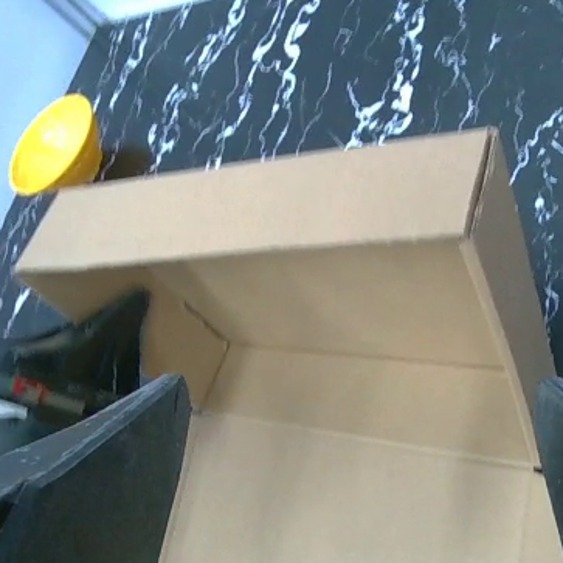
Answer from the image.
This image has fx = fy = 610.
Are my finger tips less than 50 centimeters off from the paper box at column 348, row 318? Yes.
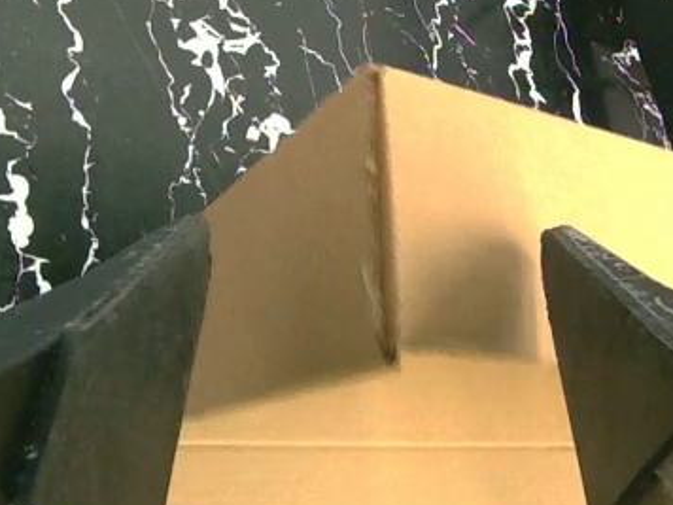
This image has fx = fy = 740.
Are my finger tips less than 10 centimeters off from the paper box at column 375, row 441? No.
